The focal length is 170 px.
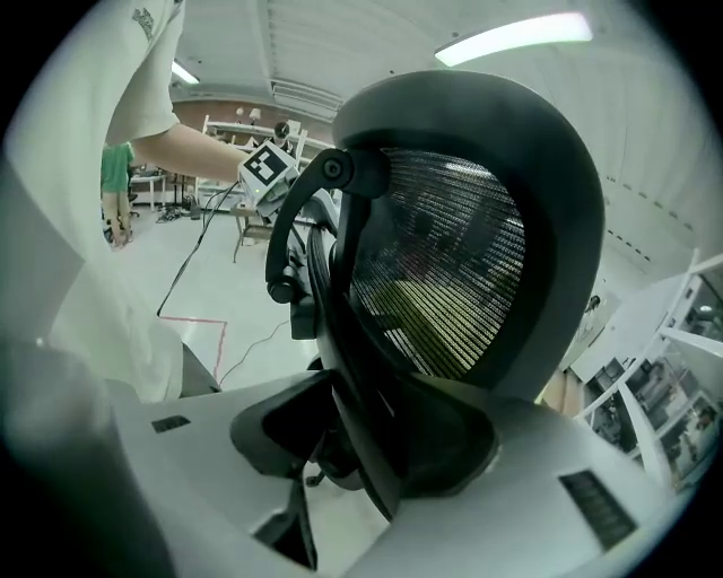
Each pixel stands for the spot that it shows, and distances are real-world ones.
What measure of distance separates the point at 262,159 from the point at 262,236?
213.1 centimetres

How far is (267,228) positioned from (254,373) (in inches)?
72.72

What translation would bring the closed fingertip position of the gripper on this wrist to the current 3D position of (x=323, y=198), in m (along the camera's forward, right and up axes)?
(0.185, -0.066, 0.223)

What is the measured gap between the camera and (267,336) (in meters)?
1.22

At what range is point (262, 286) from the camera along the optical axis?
167.6 centimetres

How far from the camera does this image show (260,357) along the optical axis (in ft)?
3.52

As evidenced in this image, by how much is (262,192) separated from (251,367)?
46.82 inches

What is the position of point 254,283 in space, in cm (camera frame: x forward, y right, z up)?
(165.9, -116.0, 6.4)

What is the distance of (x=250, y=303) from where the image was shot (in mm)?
1428

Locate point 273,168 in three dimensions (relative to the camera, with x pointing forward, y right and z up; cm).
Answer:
(22.0, -14.1, 19.2)

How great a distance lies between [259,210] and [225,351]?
48.46 inches

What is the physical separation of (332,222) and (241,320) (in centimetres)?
139.2

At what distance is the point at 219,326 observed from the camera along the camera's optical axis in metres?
1.11

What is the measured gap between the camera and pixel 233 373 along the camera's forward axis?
2.971 feet

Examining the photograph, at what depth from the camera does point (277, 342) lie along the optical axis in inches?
47.87

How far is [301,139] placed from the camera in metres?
2.67

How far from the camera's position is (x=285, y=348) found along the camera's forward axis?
120.8 centimetres

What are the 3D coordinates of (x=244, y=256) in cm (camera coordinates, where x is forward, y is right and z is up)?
(198.0, -156.2, 43.7)

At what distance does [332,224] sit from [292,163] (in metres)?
0.13

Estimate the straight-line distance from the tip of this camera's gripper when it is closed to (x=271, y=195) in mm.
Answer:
288

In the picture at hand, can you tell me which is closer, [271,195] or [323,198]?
[271,195]
